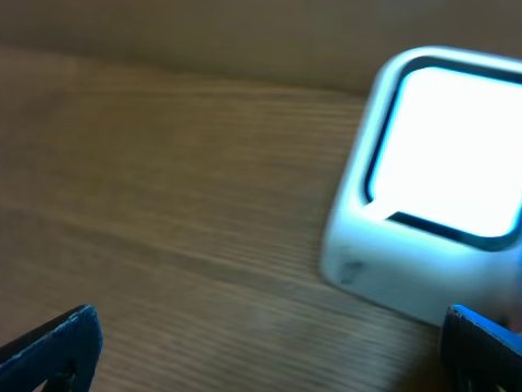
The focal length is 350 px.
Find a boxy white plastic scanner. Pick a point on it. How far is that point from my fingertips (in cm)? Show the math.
Where the fingertips would meet: pixel (267, 324), depth ≈ 9.5 cm
Boxy white plastic scanner: pixel (469, 109), depth ≈ 16.2 cm
Forward = object depth - fingertip depth = 16.2 - 9.5 = 6.7 cm
Right of the fingertips ≈ 9.3 cm
Down from the fingertips ≈ -7.4 cm
Straight-line distance = √(forward² + right² + down²) = √(6.7² + 9.3² + (-7.4)²) = 13.6 cm
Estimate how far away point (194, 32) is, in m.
0.295
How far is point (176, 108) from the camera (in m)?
0.302
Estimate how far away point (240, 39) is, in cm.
28.6
